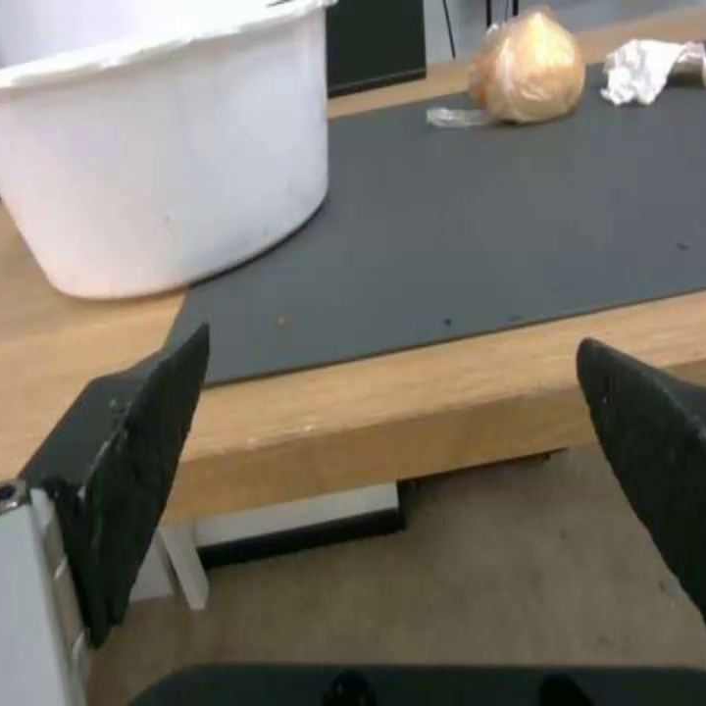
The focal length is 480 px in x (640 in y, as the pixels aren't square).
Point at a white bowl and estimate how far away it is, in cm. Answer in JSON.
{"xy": [150, 163], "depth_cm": 22.0}
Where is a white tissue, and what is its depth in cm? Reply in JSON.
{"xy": [637, 70], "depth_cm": 38.8}
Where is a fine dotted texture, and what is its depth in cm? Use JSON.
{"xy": [448, 233], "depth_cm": 25.3}
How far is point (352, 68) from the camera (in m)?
0.624
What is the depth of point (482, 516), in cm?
110.6
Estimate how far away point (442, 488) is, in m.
1.189
